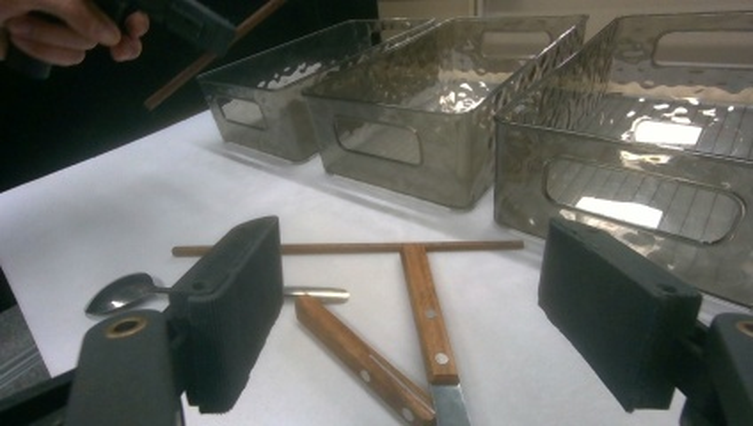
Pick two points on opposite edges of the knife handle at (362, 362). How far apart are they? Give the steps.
True span ≈ 1.4 cm
Edges: (355, 372), (373, 351)
Span in pixels = √((373 - 355)² + (372 - 351)²) = 28 px
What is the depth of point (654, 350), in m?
0.067
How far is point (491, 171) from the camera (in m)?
0.291
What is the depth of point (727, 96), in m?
0.346
